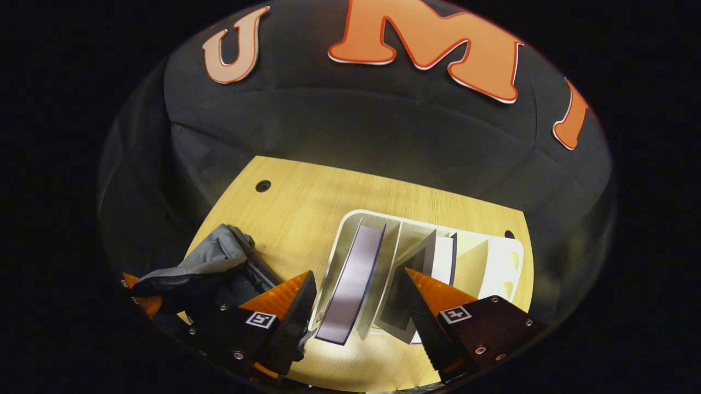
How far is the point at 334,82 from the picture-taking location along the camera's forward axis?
0.896ft

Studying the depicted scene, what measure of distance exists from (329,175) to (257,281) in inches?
15.72

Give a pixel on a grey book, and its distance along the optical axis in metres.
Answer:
(416, 257), 0.210 metres

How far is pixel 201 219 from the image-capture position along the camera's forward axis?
542 millimetres

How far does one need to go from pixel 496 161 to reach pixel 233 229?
2.353 ft

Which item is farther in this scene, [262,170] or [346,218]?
[262,170]

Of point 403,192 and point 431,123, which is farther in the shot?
point 403,192

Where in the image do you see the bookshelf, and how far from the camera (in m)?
[493,268], 0.198 m

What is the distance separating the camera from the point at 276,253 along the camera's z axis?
0.377 meters

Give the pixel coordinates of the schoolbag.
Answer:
(202,262)

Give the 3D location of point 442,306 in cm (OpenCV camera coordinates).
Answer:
(5.4, 7.1, 7.6)

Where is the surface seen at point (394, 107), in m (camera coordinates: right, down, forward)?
(0.086, -0.217, 0.300)

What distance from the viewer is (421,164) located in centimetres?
43.8

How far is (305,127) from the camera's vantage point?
41.4cm

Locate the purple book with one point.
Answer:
(353,295)

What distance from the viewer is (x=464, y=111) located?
0.804ft

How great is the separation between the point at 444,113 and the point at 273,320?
407 mm

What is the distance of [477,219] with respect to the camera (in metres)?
0.452

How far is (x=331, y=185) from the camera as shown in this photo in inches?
20.35

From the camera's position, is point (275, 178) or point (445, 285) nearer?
point (445, 285)

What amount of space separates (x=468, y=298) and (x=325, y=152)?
51.6cm
